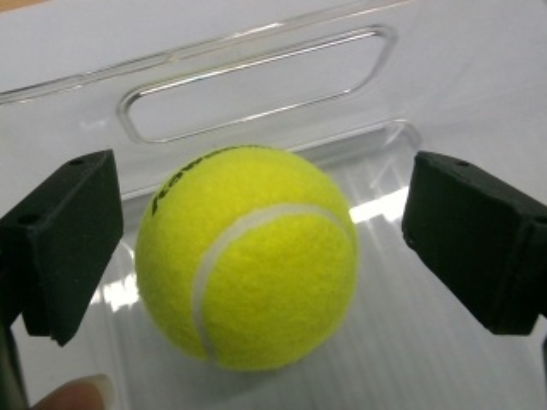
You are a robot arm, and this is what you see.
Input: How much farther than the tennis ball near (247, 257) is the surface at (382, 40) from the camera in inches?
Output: ~4.0 in
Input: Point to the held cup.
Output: Not in the image
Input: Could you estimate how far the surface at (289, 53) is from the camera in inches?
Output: ~7.3 in
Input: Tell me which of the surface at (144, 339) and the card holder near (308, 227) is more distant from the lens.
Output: No card holder in view
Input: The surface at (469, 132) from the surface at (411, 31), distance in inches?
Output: ~2.4 in
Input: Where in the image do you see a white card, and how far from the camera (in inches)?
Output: Not found
